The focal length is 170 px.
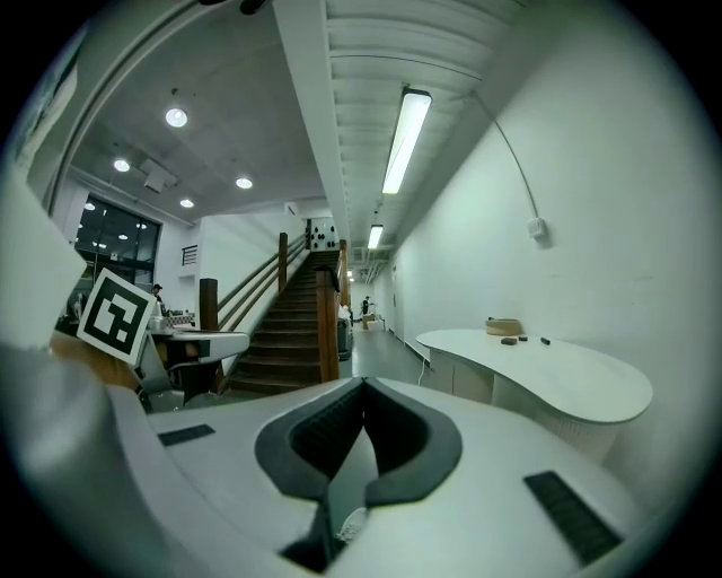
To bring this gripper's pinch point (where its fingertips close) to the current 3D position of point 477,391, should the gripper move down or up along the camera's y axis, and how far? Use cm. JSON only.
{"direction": "down", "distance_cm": 50.6}

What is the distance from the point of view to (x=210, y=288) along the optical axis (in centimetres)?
152.5

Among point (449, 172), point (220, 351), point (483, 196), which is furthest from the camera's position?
point (449, 172)

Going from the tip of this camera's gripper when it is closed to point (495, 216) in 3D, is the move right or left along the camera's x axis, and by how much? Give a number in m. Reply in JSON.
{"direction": "right", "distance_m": 0.947}

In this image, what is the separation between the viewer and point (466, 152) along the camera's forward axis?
1118mm

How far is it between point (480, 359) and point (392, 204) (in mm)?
2843

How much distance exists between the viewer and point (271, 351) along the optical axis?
6.767 feet

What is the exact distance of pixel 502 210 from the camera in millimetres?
897

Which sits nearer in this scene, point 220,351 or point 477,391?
point 220,351

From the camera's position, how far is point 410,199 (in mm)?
2563

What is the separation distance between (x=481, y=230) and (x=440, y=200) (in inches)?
33.29

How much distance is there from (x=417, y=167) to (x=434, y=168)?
215 mm

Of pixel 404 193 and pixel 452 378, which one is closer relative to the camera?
pixel 452 378

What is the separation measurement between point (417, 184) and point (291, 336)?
284.3cm

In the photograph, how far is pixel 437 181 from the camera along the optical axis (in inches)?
69.08

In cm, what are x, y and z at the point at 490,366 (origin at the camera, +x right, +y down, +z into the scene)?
(45.4, 26.3, 50.0)

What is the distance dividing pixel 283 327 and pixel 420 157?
3.033 m

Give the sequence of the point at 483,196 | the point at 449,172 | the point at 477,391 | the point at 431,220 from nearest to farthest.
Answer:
the point at 477,391 < the point at 483,196 < the point at 449,172 < the point at 431,220

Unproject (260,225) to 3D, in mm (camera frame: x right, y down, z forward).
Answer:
(-2008, -1316, 2894)

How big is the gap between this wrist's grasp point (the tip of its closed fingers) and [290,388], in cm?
191.4

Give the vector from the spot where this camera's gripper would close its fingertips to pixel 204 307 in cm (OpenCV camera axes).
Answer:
(-172.1, 10.8, 135.3)

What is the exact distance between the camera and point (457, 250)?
153.8 cm

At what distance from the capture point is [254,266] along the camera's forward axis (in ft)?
8.755

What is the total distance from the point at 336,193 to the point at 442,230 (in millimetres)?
1421

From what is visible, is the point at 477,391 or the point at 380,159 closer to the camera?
the point at 477,391

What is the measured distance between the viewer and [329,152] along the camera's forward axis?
137.4 cm

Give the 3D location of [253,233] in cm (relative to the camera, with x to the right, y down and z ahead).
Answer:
(-198.3, -107.7, 267.2)
